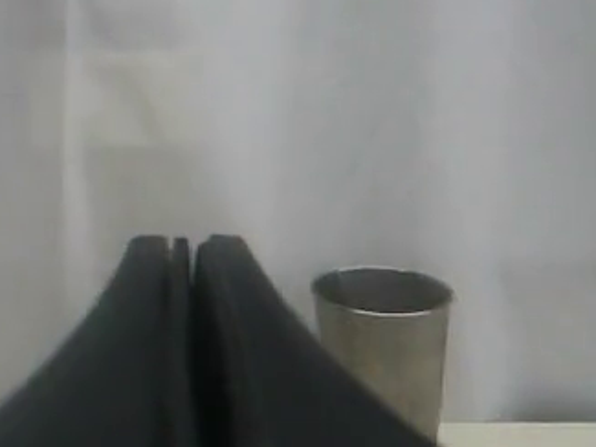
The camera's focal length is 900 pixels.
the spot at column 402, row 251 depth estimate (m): 0.718
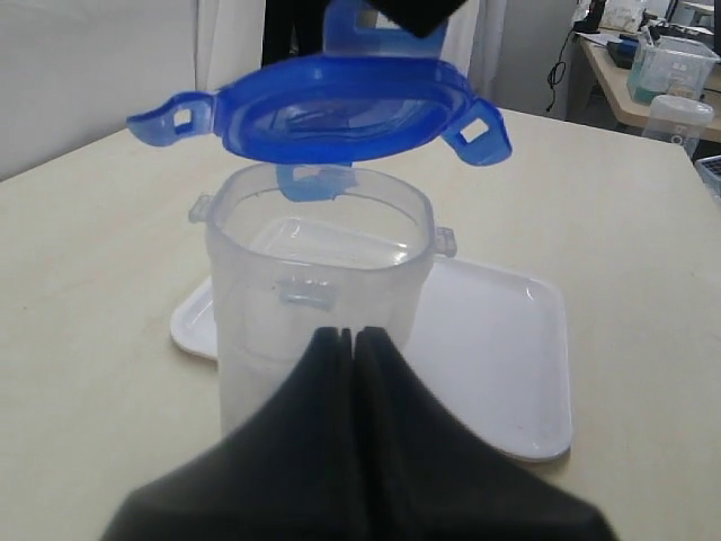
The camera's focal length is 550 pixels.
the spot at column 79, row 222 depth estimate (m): 0.473
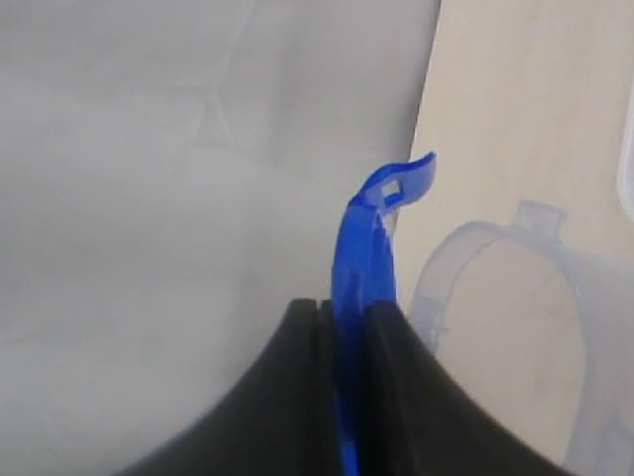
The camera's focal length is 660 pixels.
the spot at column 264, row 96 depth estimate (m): 0.548
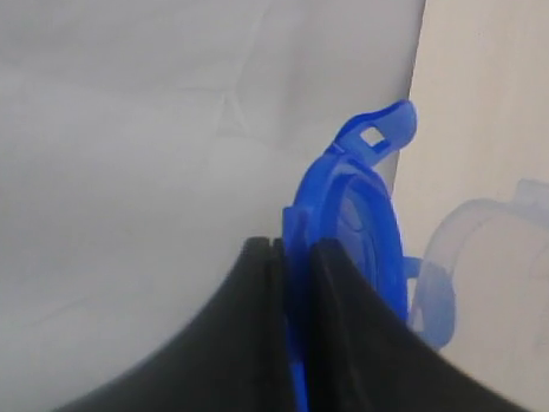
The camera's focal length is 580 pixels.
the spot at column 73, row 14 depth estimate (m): 0.510
